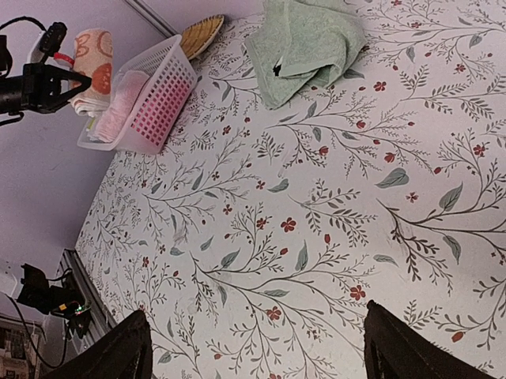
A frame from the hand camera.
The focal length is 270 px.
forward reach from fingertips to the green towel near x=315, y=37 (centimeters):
32
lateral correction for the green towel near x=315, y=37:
right
